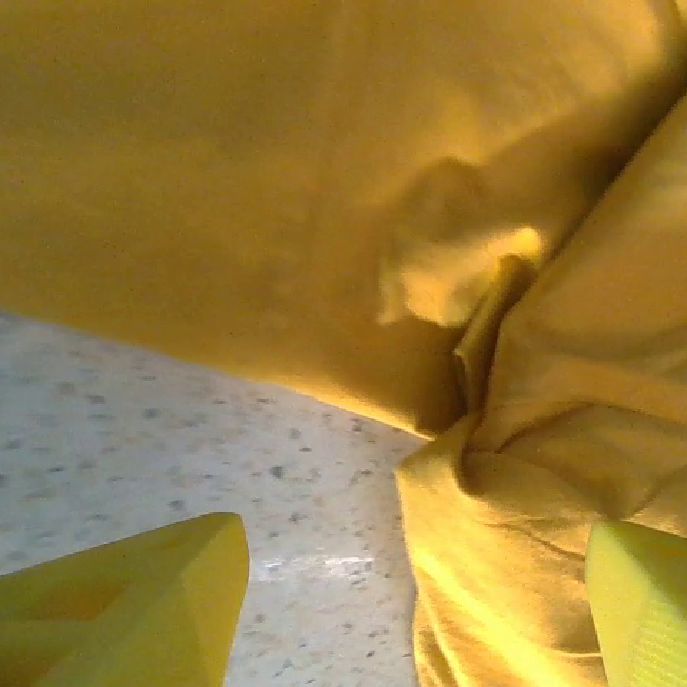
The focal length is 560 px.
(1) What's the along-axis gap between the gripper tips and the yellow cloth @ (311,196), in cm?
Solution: 7.4 cm
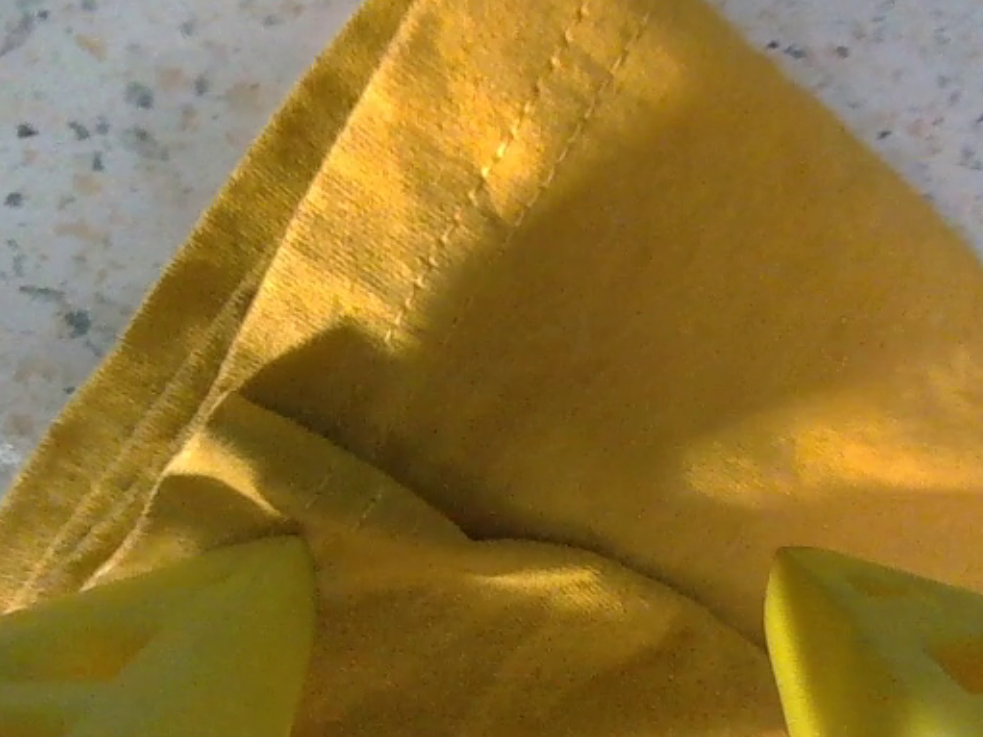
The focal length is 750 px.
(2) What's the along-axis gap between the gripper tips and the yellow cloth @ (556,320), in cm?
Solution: 2.4 cm
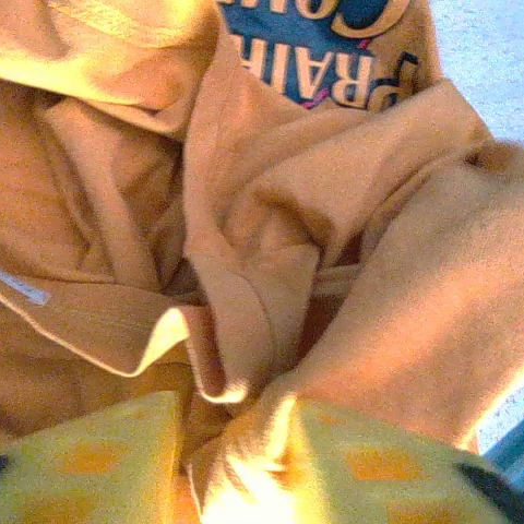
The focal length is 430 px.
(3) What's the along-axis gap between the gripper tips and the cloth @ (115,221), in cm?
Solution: 6.4 cm
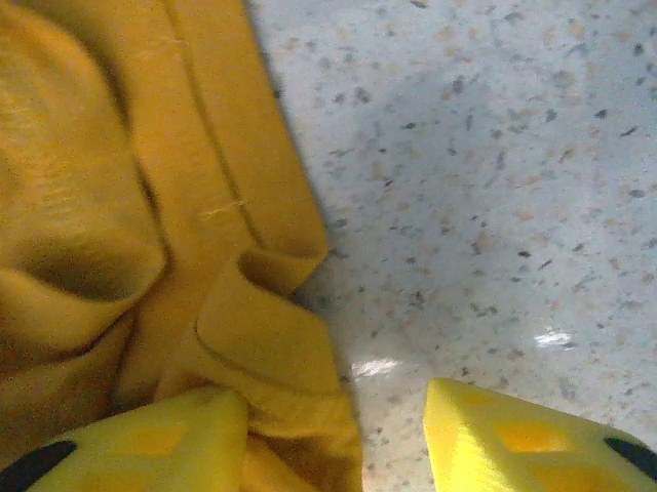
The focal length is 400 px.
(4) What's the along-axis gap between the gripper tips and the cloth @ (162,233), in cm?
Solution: 2.0 cm
